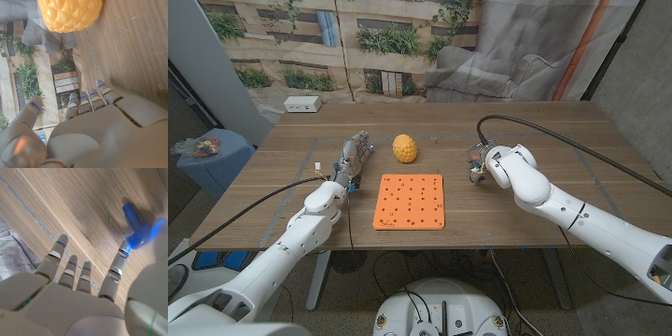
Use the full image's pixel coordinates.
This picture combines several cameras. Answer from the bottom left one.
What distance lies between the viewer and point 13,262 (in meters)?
0.526

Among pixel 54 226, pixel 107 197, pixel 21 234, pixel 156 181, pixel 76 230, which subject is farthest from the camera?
pixel 21 234

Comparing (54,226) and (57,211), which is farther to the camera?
(54,226)

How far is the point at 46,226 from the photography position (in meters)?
0.333

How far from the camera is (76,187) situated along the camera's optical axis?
193 mm

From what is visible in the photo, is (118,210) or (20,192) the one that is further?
(20,192)

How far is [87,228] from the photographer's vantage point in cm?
23.0

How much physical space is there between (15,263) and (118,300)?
1.424ft

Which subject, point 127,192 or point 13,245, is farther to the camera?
point 13,245

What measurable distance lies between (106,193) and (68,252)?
20.5 cm

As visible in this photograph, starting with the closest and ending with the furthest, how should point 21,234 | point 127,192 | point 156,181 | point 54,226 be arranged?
point 156,181
point 127,192
point 54,226
point 21,234

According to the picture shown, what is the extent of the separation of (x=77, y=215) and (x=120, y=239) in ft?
0.292

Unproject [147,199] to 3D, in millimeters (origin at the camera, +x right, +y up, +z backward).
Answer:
(71, 54, -135)

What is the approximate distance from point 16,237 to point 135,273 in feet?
1.708

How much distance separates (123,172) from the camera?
138mm

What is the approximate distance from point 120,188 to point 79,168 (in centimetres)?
6.2

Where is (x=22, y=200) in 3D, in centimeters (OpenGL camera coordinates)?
(-15.2, 11.8, -33.2)

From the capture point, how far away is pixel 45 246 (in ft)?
1.394

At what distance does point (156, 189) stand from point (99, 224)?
0.310ft

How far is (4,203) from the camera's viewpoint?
42.7 cm

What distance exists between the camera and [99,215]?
194 mm

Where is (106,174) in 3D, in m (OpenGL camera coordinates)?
(0.027, 0.085, -0.152)

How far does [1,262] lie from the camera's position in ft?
1.663
